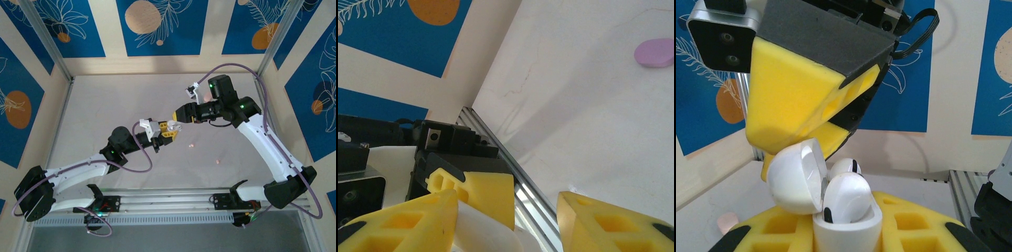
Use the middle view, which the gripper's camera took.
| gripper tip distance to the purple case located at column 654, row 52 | 361 millimetres |
